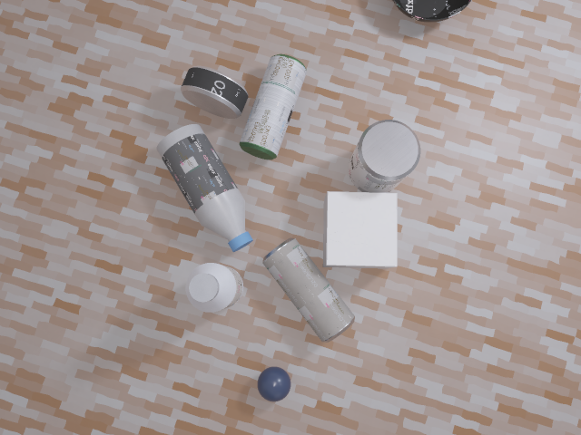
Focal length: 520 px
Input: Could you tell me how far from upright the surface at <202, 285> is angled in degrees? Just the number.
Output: 90
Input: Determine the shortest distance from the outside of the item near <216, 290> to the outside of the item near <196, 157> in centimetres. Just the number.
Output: 2
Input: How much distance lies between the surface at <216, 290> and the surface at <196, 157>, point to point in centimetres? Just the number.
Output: 19
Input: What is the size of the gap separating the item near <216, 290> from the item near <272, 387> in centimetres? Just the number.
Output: 9
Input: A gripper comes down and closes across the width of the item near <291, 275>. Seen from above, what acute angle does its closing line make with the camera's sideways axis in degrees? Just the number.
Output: 37
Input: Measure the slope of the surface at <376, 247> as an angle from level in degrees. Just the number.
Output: 0
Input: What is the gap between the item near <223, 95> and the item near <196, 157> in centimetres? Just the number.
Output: 3
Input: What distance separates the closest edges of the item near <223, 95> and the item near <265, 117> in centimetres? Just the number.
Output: 1
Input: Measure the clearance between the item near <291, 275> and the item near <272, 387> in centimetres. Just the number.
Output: 6
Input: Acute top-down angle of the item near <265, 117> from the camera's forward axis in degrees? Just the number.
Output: 19
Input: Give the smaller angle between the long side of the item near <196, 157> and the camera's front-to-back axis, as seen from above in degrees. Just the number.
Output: 31
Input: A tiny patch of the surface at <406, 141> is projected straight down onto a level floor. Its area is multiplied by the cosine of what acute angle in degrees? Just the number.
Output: 0
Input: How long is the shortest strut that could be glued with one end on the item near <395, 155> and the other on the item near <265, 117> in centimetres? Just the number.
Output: 9
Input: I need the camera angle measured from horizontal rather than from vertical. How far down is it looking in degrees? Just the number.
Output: 83
